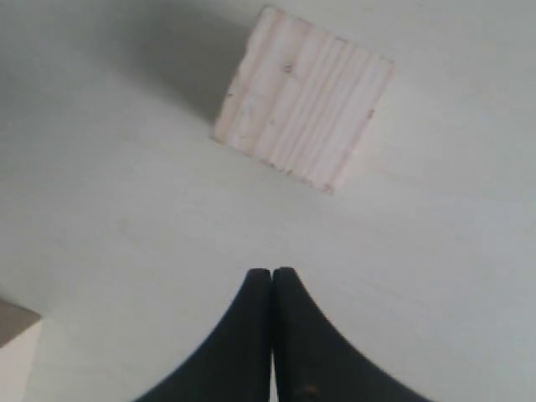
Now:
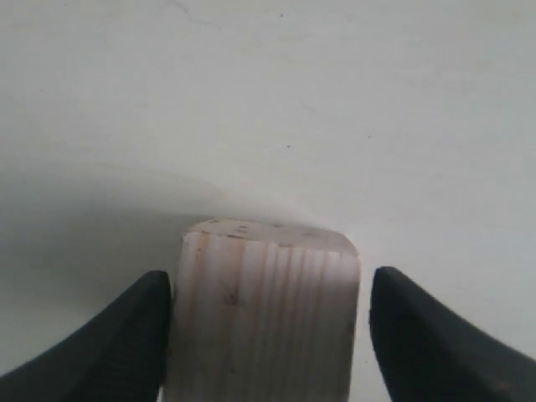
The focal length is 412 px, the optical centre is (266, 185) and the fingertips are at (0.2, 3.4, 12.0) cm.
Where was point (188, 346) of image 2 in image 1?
[243, 94]
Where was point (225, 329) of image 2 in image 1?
[275, 90]
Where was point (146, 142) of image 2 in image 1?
out of view
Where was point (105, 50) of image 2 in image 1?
out of view
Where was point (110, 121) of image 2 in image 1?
out of view
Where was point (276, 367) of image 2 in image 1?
[305, 128]
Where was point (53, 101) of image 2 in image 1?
out of view
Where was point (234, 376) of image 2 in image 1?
[272, 126]
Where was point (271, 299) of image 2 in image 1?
[318, 77]
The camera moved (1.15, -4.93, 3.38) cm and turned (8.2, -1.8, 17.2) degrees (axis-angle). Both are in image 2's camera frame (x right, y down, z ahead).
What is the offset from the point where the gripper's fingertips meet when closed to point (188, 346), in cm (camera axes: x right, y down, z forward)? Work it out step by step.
In image 1: (243, 94)
Lens distortion: small
Without the rotation = (243, 94) rotated by (-8.2, 1.8, -17.2) degrees = (239, 162)
Parallax in y = 162 - 346 = -184 px
Pixels from centre = 162 - 185 = -23 px
Depth = (focal length · move down - pixels from centre · move ahead) / parallax = (412 · (-4.93) - (-23) · 3.38) / (-184) = (-2031.16 - (-77.74)) / (-184) = -1953.42 / (-184) = 10.6 cm
Right of the camera = (x - centre x) · depth / focal length = (188 - 266) · 10.6 / 412 = -2.0 cm
Down from the camera = (y - centre y) · depth / focal length = (346 - 185) · 10.6 / 412 = 4.1 cm
From the fingertips = (right, down, depth) - fingertips = (-2.0, 4.1, 10.6) - (0.2, 3.4, 12.0) = (-2.2, 0.7, -1.4) cm
Would closing now pinch that exact spot? maybe
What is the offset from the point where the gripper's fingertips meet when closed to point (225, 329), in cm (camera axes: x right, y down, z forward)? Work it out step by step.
In image 1: (275, 90)
Lens distortion: small
Without the rotation = (275, 90) rotated by (-8.2, 1.8, -17.2) degrees = (268, 149)
Parallax in y = 149 - 329 = -180 px
Pixels from centre = 149 - 185 = -36 px
Depth = (focal length · move down - pixels from centre · move ahead) / parallax = (412 · (-4.93) - (-36) · 3.38) / (-180) = (-2031.16 - (-121.68)) / (-180) = -1909.48 / (-180) = 10.6 cm
Right of the camera = (x - centre x) · depth / focal length = (225 - 266) · 10.6 / 412 = -1.1 cm
Down from the camera = (y - centre y) · depth / focal length = (329 - 185) · 10.6 / 412 = 3.7 cm
From the fingertips = (right, down, depth) - fingertips = (-1.1, 3.7, 10.6) - (0.2, 3.4, 12.0) = (-1.3, 0.3, -1.4) cm
Would closing now pinch that exact spot? yes
